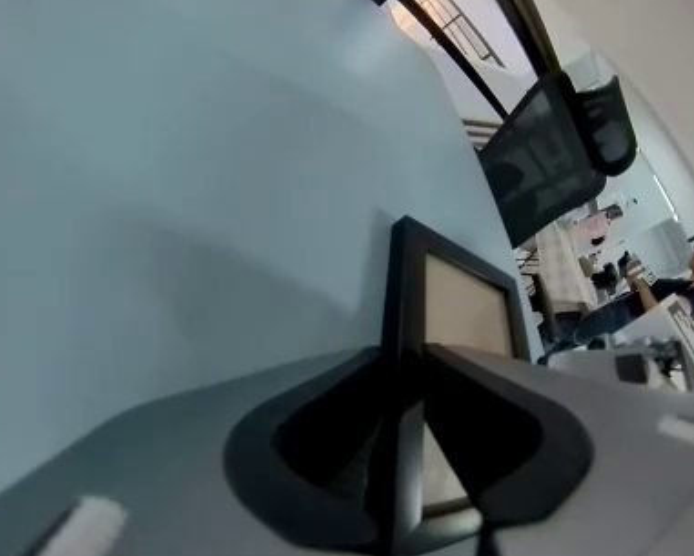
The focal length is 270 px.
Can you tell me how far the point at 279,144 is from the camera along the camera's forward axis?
115mm

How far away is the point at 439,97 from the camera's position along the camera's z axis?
330 mm

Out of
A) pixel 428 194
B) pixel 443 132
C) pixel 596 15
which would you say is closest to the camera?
pixel 428 194

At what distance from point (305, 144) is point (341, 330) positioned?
0.089 m

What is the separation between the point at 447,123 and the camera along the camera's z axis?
0.304 meters

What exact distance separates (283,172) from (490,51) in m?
4.672

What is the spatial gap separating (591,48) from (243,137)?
4286 mm

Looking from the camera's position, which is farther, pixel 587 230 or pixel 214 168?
pixel 587 230

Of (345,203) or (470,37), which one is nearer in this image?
(345,203)

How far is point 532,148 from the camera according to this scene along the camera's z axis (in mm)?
586

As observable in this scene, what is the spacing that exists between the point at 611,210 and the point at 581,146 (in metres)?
2.292

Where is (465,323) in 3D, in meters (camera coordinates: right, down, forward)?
(0.063, 0.027, 0.143)

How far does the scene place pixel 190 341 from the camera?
76 mm

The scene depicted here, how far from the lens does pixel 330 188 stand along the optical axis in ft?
0.424

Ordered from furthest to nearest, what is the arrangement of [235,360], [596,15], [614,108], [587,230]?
[596,15]
[587,230]
[614,108]
[235,360]

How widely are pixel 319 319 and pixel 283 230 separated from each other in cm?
3.7

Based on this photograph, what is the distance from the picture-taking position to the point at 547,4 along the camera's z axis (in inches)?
78.15

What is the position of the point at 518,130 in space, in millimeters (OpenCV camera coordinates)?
(442, -370, 552)

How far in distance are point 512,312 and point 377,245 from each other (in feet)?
0.336

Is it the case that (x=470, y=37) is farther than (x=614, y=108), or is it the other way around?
(x=470, y=37)

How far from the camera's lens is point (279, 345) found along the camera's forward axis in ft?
0.305

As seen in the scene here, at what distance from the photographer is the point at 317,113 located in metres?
0.138

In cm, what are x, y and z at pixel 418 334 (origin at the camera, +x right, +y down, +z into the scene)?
(3.2, 2.7, 12.4)
